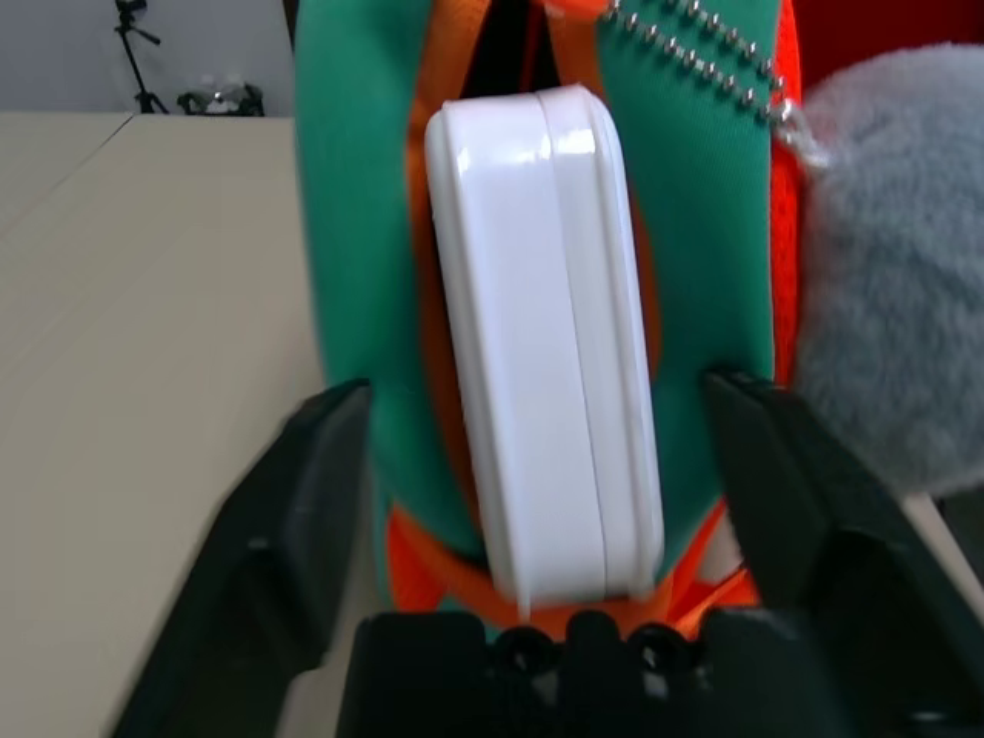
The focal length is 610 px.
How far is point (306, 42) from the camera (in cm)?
11.2
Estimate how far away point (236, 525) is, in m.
0.080
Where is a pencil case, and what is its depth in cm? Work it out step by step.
Pixel: (543, 331)
Edge pixels: (455, 364), (644, 336)
Apparent size = sqrt((644 - 455)^2 + (364 - 336)^2) = 191 px
Real size: about 3.4 cm
Distance = focal length * real size / apparent size = 610 * 3.4 / 191 = 10.9 cm
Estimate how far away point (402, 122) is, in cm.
11.0
